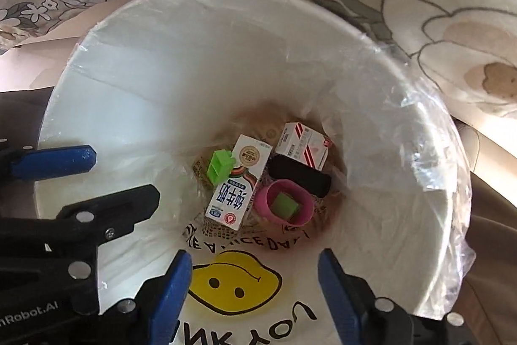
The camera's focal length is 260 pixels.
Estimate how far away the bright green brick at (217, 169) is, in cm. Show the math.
Real size: about 4.7 cm
Edge pixels: (210, 182), (229, 150)
Size in the image = sqrt((229 - 210)^2 + (182 - 150)^2) = 37 px
Depth = focal length * real size / size in the image = 260 * 4.7 / 37 = 33.0 cm
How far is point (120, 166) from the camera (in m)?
0.200
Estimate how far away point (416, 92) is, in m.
0.075
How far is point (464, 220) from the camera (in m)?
0.078
